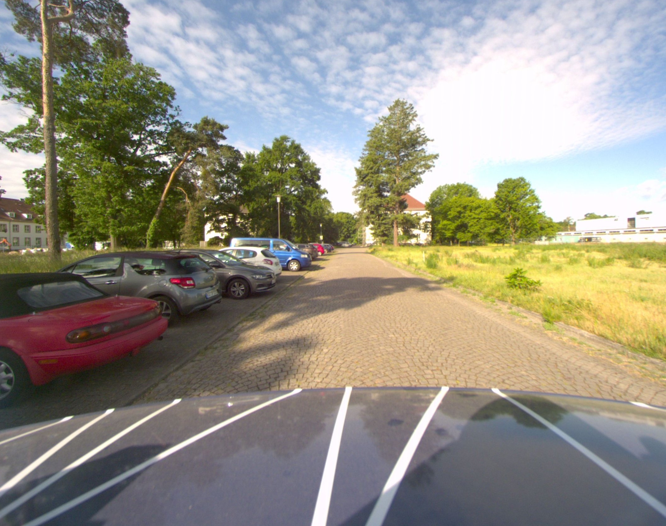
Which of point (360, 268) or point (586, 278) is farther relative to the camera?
point (360, 268)

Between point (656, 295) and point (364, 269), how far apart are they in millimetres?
12017

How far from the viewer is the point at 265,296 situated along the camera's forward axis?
31.4 ft

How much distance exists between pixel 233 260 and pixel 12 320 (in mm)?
6652

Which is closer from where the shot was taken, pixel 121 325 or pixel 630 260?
pixel 121 325

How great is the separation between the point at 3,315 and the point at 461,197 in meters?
66.2

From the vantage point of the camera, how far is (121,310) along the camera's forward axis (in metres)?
4.24

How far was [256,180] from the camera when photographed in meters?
62.7

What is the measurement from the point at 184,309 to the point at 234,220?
54.0 m

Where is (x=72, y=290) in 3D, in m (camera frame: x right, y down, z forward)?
(-3.58, 0.36, 4.20)

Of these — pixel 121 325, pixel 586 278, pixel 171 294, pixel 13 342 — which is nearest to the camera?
pixel 13 342

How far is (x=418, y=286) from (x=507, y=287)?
3659 millimetres

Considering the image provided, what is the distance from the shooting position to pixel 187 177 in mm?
41423

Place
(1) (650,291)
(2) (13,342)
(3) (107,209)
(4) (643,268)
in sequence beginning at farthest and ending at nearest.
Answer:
(3) (107,209) > (4) (643,268) > (1) (650,291) > (2) (13,342)

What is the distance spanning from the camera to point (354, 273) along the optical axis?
1503 centimetres

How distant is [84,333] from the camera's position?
10.9 ft

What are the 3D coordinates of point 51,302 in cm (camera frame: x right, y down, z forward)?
(-351, 49, 385)

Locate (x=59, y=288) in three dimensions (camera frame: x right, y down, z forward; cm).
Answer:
(-361, 33, 404)

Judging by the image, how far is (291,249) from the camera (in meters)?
16.6

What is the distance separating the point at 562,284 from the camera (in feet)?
30.3

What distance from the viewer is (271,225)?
55352mm

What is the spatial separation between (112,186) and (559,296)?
49007 millimetres

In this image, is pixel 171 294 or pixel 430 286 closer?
pixel 171 294
